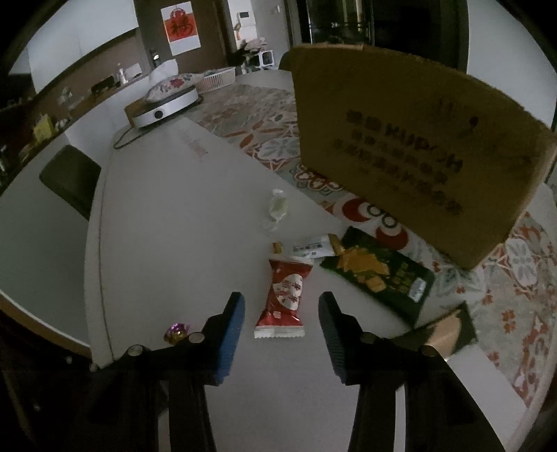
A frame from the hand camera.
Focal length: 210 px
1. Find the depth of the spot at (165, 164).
That's 33 cm.
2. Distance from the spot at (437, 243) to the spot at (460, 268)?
It's about 4 cm.
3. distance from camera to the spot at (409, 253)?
Around 17 cm.
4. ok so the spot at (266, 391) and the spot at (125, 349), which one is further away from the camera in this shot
It's the spot at (125, 349).
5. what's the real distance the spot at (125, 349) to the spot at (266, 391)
It comes to 14 cm.
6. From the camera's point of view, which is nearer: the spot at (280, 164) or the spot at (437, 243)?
The spot at (437, 243), it seems.
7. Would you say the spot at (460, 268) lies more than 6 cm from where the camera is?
Yes
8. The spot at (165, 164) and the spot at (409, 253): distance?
About 39 cm.
